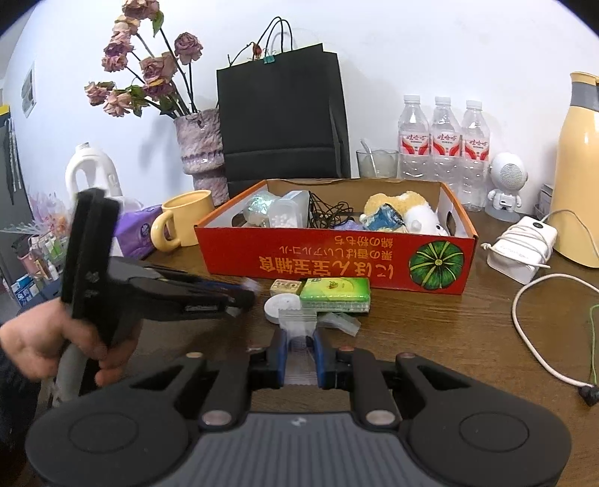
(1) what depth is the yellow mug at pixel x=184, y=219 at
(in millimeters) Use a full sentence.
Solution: The z-distance from the camera to the yellow mug at pixel x=184, y=219 is 439 mm.
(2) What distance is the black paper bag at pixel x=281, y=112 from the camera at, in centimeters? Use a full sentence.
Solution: From the lens, the black paper bag at pixel x=281, y=112 is about 47.1 cm away.
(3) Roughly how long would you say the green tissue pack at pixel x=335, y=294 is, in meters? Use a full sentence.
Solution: At full length, the green tissue pack at pixel x=335, y=294 measures close to 0.067 m.
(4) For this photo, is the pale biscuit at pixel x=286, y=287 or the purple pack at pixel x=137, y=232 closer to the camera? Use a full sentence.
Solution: Of the pale biscuit at pixel x=286, y=287 and the purple pack at pixel x=137, y=232, the shallower in depth is the pale biscuit.
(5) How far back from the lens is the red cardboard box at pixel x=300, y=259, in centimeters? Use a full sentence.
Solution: The estimated depth of the red cardboard box at pixel x=300, y=259 from the camera is 31.0 cm.
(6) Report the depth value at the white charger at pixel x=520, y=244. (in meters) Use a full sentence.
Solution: The white charger at pixel x=520, y=244 sits 0.285 m from the camera.
